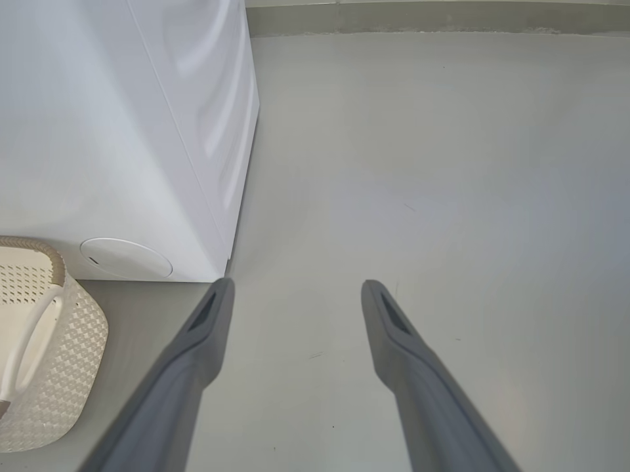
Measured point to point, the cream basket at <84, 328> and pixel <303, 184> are 14 inches apart.
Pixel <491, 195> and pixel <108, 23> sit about 20 inches from each other.
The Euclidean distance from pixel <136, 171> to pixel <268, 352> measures 10 inches.
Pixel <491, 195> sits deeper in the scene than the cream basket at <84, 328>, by 7 inches.
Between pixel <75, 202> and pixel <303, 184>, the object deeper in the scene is pixel <303, 184>.
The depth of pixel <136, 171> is 10 inches.
